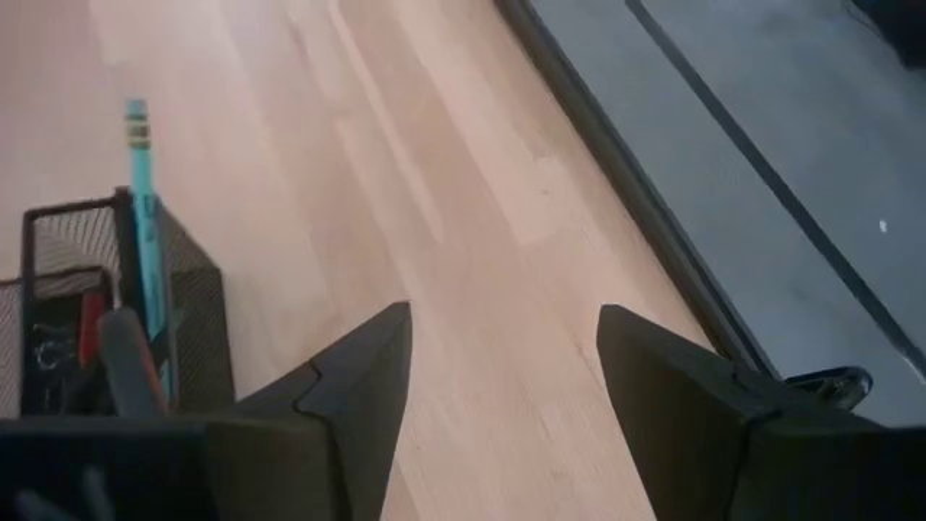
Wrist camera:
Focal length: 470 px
How distant is the teal pen from the gripper fingertips? Tell me briefly.
=> Distance from the claw tips to the teal pen is estimated at 191 millimeters.
